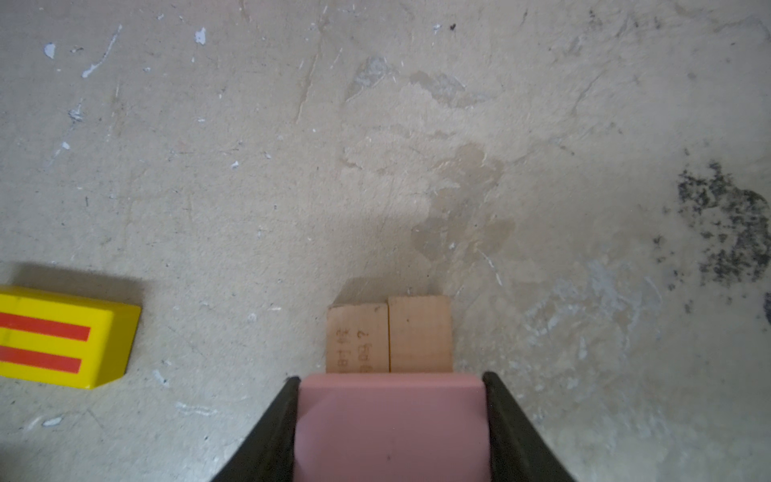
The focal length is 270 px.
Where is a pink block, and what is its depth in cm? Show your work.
Position in the image: (384, 427)
Edges: (296, 427), (488, 427)
Span in pixels = 488 - 296 = 192 px
True span ~ 5.2 cm
Distance = focal length * true span / span in pixels = 270 * 5.2 / 192 = 7.3 cm
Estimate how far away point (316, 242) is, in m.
0.124
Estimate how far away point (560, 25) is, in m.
0.145
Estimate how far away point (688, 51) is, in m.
0.146
